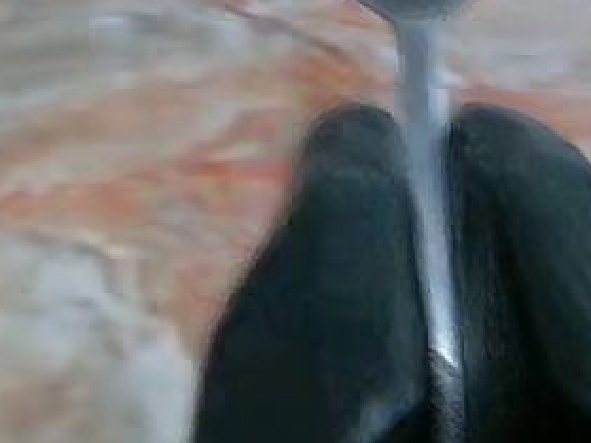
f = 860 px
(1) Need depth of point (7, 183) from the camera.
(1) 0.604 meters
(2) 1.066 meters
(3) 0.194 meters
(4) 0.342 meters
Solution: (4)
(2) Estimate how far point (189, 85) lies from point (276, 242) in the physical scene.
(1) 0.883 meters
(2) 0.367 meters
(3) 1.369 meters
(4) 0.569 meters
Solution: (2)
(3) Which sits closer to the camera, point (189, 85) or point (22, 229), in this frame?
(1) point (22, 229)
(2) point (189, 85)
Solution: (1)
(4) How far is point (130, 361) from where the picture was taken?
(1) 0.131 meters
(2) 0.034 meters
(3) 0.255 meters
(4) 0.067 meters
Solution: (3)
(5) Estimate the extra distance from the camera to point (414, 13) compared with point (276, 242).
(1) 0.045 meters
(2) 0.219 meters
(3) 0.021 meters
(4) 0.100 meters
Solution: (1)
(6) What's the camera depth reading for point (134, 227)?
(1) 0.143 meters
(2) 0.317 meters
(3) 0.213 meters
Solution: (2)
